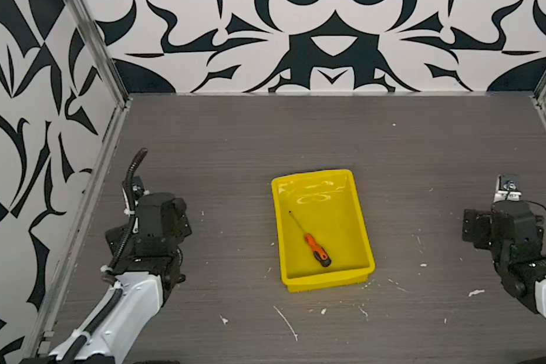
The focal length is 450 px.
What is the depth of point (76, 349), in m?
0.449
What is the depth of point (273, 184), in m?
0.963
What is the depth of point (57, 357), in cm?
44.6
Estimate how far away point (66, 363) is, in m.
0.422
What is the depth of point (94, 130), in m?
1.162
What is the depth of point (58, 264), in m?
0.981
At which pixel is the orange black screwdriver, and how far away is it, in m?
(319, 255), 0.913 m
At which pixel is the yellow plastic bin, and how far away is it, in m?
(324, 241), 0.946 m
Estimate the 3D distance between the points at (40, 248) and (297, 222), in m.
0.535
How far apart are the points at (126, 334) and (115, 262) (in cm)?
16.5
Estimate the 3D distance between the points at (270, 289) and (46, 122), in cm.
59.1
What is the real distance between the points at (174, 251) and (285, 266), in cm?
22.3
